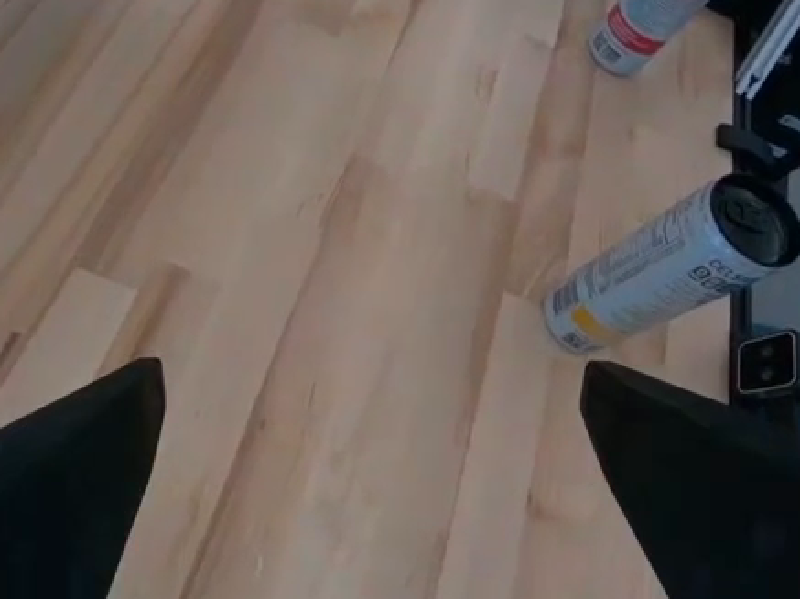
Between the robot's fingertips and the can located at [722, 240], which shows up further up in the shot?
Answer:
the can located at [722, 240]
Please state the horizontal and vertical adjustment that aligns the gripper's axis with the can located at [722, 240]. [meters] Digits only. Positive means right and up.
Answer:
(0.183, -0.022)
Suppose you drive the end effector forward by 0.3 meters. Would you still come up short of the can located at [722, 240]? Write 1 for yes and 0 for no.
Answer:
0
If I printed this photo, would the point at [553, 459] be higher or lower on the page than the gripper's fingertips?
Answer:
lower
